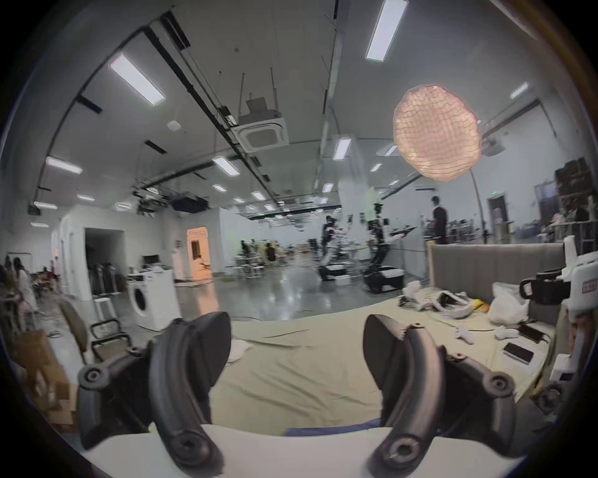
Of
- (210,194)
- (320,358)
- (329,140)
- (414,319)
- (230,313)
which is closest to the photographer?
(320,358)

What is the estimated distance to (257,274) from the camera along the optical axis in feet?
20.343

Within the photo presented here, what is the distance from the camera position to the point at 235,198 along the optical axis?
785.0cm

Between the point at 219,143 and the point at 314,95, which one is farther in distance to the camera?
the point at 219,143

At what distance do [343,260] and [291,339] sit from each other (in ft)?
13.568

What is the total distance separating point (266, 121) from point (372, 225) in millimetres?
2710

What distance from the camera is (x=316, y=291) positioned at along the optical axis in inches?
137.84

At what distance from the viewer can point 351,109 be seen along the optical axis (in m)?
4.718

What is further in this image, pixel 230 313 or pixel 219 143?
pixel 219 143

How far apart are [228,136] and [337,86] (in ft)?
11.028

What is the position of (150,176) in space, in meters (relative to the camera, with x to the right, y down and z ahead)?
(-6.815, -2.905, 5.879)

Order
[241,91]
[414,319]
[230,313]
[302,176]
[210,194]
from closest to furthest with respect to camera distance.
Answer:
[414,319]
[230,313]
[241,91]
[210,194]
[302,176]

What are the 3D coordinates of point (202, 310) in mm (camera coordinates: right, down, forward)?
(-1858, 1351, 2886)

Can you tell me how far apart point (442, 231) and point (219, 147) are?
7644 mm

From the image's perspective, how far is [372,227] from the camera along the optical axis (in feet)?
9.608

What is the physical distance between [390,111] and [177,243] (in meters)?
10.062

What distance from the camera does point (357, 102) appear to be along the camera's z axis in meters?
4.358

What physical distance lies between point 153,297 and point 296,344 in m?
2.269

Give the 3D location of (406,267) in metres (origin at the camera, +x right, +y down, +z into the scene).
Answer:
(2.338, 0.614, 3.380)

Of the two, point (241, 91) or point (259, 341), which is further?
point (241, 91)

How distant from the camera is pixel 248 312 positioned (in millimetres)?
2675

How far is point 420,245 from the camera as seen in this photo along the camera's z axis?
265.9 cm

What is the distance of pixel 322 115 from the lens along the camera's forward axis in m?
5.058
